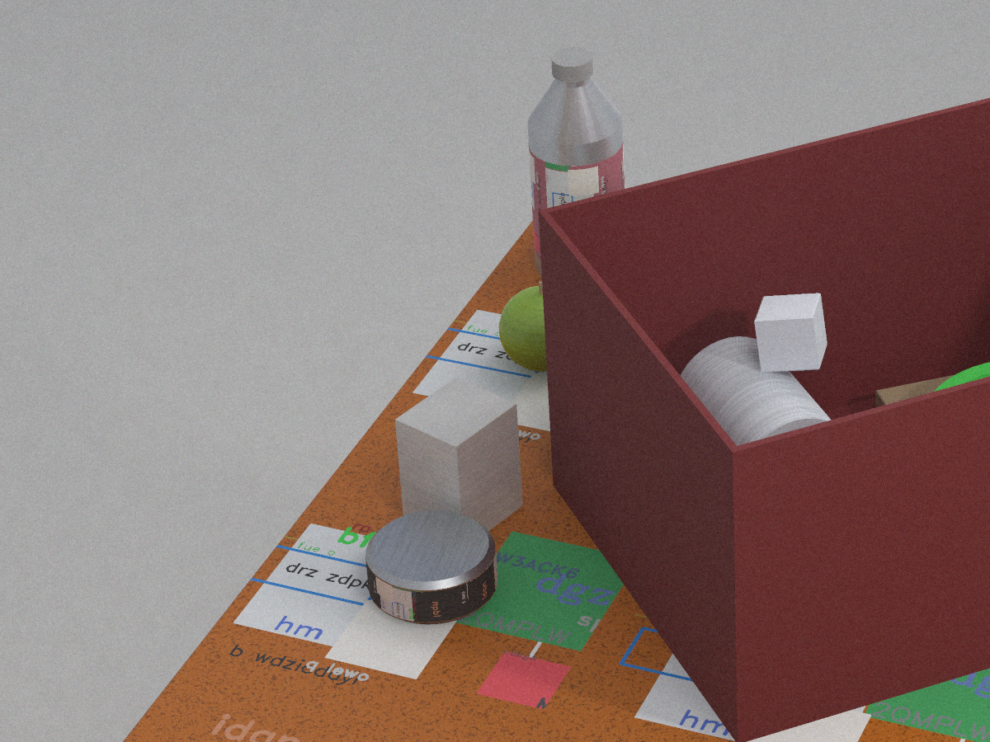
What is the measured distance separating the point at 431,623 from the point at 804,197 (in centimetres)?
38.1

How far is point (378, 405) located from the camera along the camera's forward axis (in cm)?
383.1

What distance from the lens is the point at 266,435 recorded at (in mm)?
3792

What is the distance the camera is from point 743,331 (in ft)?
7.420

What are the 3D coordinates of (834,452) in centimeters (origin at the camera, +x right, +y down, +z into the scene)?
(19.9, 4.8, 194.7)

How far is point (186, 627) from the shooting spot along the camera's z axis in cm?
350.5

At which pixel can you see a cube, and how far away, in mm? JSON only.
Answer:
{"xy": [790, 332], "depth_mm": 2171}

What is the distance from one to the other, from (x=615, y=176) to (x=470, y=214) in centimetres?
173.2

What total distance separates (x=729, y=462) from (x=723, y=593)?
104 millimetres

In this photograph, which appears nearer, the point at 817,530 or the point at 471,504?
the point at 817,530

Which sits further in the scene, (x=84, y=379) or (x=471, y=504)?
(x=84, y=379)

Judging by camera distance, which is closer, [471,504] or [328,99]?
[471,504]

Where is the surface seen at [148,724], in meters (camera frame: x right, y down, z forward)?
(-0.218, 0.222, 2.087)

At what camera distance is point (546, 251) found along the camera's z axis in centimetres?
215.8

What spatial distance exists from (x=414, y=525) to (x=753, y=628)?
0.288 metres

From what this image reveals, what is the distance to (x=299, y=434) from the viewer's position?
3.791 meters

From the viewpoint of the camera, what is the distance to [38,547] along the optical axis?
11.937 ft

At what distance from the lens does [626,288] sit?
220.6 centimetres

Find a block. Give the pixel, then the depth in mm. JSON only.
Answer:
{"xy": [460, 454], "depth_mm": 2179}
